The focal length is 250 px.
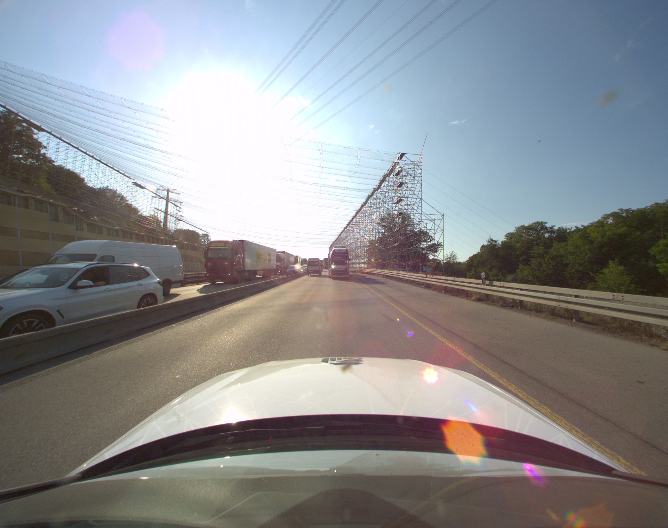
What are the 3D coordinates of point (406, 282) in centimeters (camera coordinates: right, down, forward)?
(601, 174, 2209)

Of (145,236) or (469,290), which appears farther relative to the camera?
(145,236)

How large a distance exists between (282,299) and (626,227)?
108276 mm

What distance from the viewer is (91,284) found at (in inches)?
226

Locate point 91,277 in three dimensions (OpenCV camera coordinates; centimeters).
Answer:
(-586, 35, 592)

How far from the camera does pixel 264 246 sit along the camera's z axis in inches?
1207

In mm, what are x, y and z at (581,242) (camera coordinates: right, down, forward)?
(74003, -6053, 76236)

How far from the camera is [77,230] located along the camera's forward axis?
53.4m

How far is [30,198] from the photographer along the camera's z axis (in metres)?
44.7

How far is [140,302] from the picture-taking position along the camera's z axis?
280 inches

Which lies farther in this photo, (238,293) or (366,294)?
(366,294)

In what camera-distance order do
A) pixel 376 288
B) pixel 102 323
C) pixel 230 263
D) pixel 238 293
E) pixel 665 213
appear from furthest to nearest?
pixel 665 213, pixel 230 263, pixel 376 288, pixel 238 293, pixel 102 323

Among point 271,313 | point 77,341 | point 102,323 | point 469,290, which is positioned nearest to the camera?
point 77,341

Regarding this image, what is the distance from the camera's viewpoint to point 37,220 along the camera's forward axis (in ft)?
148

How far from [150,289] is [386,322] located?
7066mm

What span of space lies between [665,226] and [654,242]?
5.96m

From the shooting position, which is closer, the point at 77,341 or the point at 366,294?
the point at 77,341

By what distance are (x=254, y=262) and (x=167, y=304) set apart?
66.0 ft

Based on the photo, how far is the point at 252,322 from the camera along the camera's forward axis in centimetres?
683

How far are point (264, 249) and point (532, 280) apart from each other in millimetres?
59963

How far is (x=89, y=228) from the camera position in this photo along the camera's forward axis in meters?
56.5

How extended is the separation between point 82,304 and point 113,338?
1.10m

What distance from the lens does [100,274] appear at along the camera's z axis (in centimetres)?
650
